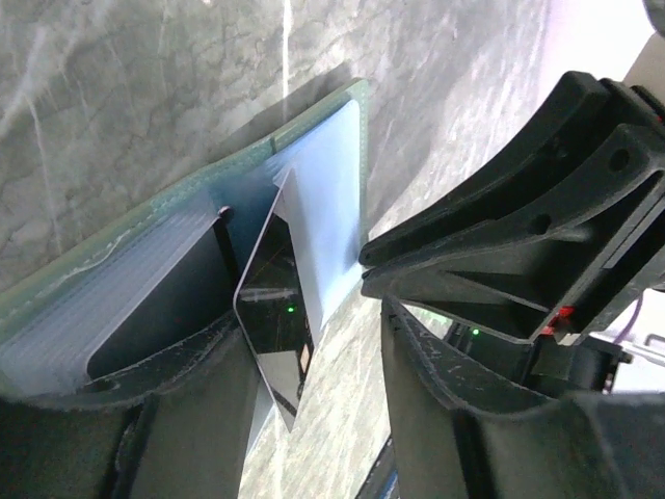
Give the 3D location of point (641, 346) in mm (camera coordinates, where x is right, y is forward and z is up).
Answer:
(503, 715, -158)

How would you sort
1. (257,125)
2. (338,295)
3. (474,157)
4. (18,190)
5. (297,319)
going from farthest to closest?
(474,157) > (338,295) > (297,319) > (257,125) > (18,190)

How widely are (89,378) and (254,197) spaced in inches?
2.79

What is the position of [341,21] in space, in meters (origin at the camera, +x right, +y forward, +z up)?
(0.003, 0.167, 0.085)

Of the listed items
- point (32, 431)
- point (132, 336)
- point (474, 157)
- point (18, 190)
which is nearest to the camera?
point (32, 431)

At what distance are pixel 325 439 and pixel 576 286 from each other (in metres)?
0.165

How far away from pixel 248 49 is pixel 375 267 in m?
0.105

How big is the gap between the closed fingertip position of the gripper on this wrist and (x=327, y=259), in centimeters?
5.1

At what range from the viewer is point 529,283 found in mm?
191

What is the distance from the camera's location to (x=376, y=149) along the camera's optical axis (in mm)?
218

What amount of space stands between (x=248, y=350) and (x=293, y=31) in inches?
4.06

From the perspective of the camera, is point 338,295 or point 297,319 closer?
point 297,319

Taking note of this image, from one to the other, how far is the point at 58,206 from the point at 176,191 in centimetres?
3.1

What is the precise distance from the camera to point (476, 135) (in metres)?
0.350

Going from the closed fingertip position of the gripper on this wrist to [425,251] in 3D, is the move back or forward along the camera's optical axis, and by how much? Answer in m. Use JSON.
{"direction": "forward", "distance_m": 0.041}

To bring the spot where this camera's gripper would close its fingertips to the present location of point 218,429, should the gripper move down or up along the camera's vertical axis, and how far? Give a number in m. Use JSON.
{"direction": "down", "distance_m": 0.021}

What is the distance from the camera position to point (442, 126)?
28.4cm

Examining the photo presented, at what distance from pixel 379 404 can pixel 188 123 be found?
0.266m

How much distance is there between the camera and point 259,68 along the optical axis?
140mm

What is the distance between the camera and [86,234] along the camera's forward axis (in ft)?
0.353

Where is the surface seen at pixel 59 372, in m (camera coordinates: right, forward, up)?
(-0.064, 0.105, -0.029)

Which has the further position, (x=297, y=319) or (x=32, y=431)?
(x=297, y=319)

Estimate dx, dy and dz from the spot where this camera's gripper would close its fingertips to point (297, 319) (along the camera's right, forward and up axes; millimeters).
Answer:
(-9, 24, -9)

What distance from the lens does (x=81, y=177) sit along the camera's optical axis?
103 millimetres

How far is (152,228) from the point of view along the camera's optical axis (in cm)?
12.1

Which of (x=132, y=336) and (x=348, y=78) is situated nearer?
(x=132, y=336)

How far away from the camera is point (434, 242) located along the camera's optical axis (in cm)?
19.1
